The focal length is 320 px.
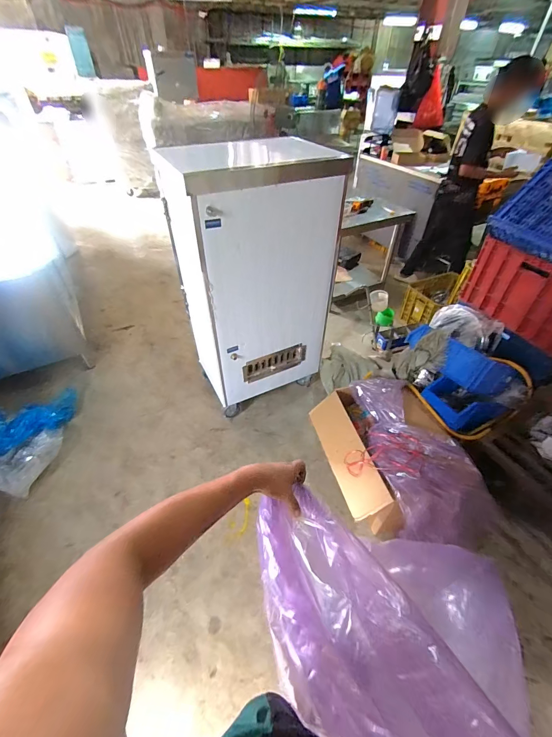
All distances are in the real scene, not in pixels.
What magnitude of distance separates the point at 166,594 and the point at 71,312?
6.961 ft

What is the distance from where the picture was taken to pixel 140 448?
176.4 centimetres

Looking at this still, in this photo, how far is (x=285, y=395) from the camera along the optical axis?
2031mm

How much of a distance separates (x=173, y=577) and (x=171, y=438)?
71.5 centimetres

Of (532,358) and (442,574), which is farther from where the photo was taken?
(532,358)

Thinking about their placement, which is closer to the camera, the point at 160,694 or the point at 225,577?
the point at 160,694

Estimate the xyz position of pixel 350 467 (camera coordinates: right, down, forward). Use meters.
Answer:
(0.326, 0.435, 1.399)

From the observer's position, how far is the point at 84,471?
165.1cm

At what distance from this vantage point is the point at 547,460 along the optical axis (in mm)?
1463

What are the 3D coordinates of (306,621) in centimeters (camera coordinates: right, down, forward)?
(5.6, 46.8, 58.8)

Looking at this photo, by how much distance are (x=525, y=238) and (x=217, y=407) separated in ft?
5.621

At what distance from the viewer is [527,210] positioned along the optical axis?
1.366 meters

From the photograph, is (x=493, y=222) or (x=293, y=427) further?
(x=293, y=427)

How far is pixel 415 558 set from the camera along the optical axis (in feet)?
3.572

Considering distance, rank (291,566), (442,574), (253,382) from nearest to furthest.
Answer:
(291,566)
(442,574)
(253,382)

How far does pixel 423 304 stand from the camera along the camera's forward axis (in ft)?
8.160

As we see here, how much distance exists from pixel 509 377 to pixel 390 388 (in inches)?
22.47

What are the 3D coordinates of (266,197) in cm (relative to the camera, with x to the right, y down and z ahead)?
(-3.7, -64.5, 120.1)

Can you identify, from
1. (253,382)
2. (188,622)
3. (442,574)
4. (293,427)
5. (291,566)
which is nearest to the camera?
(291,566)

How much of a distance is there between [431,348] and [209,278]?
1.134 meters

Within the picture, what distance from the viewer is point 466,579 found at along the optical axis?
103.4 centimetres

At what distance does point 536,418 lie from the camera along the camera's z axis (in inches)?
62.68

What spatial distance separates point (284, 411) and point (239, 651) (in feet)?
3.797
